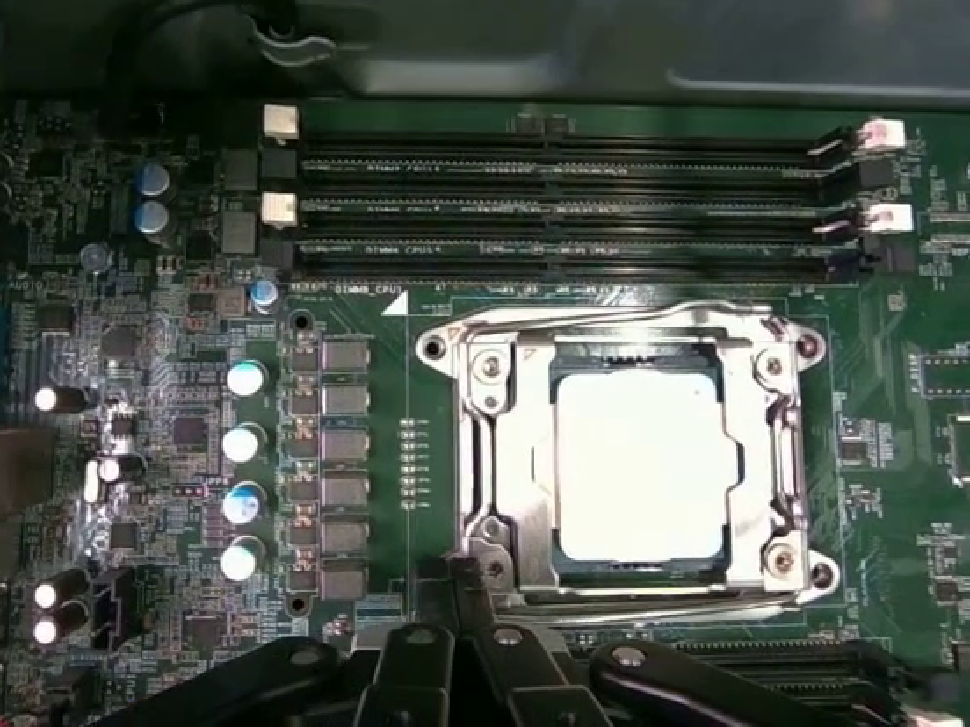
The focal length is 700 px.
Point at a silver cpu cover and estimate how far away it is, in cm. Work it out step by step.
Location: (631, 482)
Edges: (460, 469), (802, 457)
Apparent span = √((802 − 460)² + (469 − 457)²) = 342 px
Physical span ≈ 8.2 cm
Distance = focal length × physical span ÷ apparent span = 700 × 8.2 ÷ 342 = 16.8 cm
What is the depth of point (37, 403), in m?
0.152
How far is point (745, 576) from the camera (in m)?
0.161
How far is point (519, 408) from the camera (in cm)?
16.2
